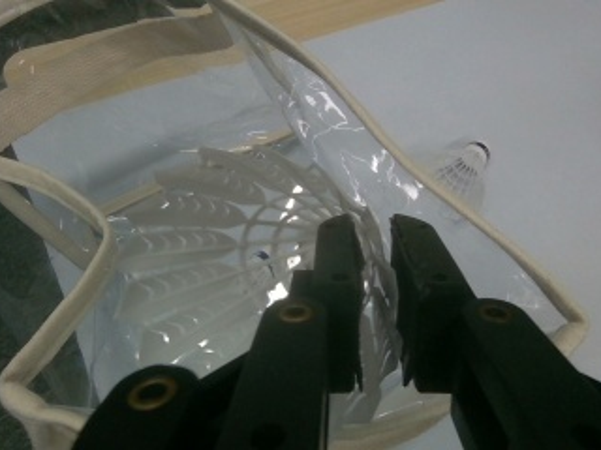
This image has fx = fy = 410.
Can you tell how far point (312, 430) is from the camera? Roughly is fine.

About 5 centimeters

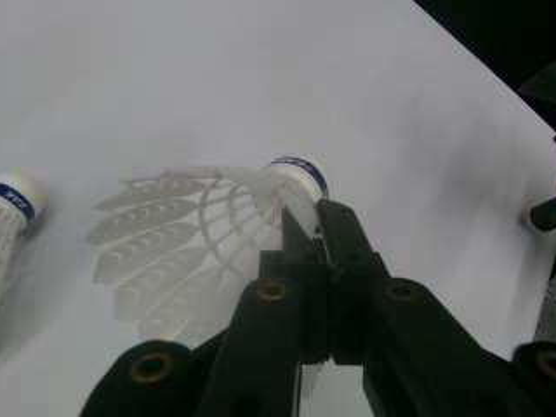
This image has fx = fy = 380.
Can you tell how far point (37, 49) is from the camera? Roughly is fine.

About 23 centimeters

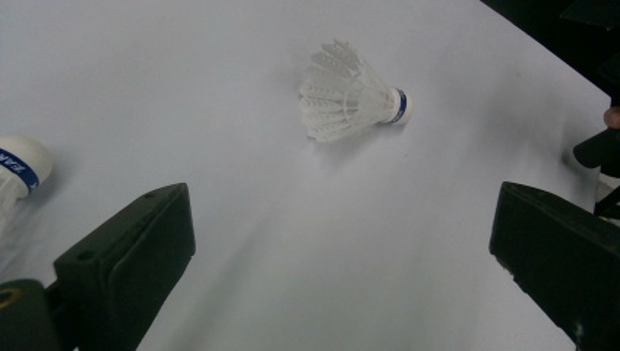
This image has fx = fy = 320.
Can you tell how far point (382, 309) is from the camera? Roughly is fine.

About 18 centimeters

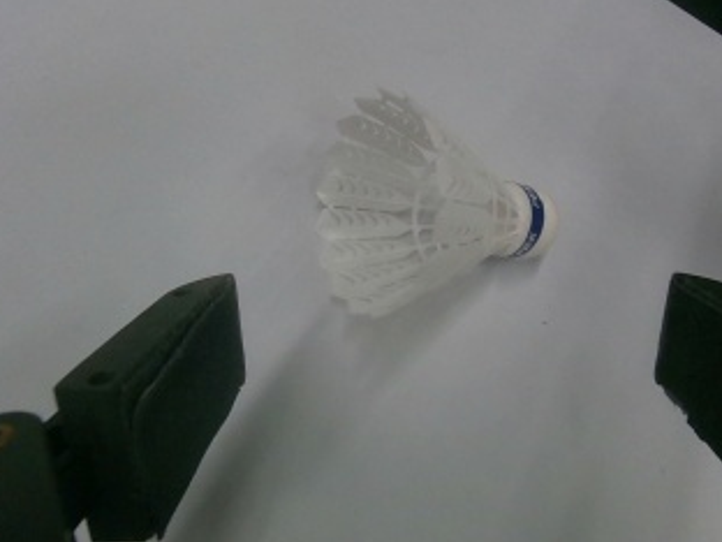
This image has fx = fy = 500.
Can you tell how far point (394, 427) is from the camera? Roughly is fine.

About 14 centimeters

